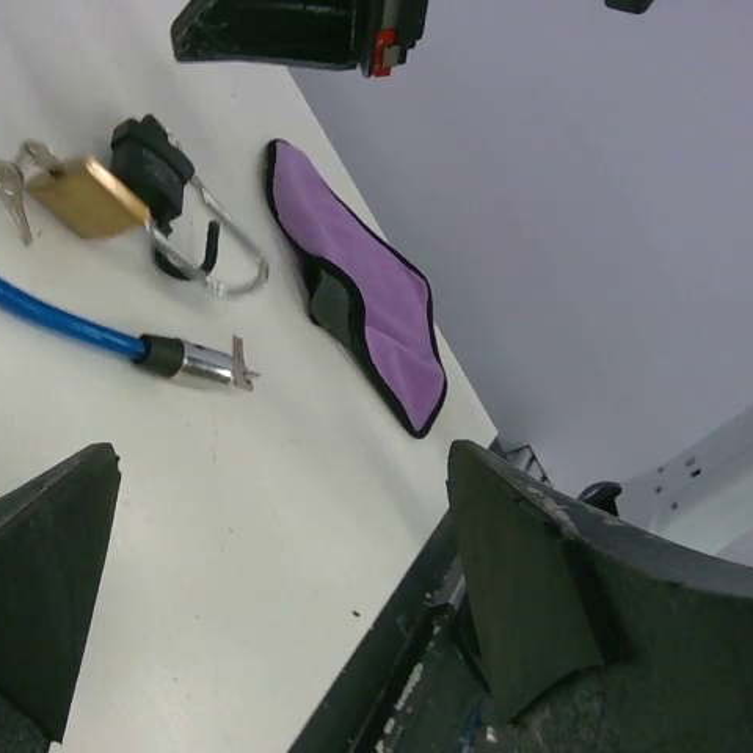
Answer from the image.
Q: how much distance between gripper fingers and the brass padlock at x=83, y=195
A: 23.8 cm away.
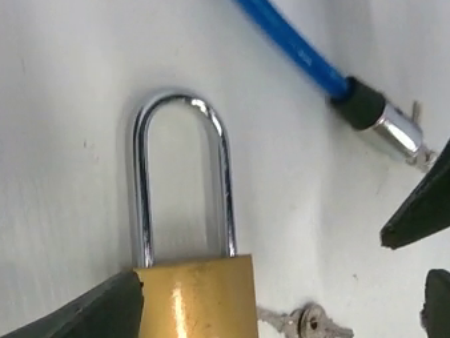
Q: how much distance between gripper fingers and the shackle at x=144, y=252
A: 7.7 cm away.
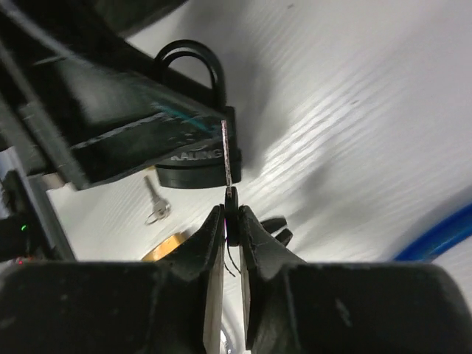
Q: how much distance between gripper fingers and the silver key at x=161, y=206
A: 13.1 cm away.
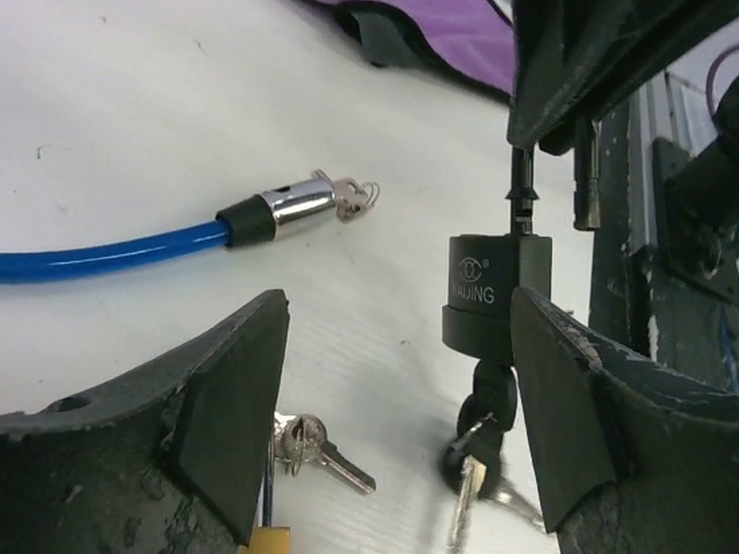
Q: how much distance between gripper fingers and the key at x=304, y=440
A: 9.9 cm away.
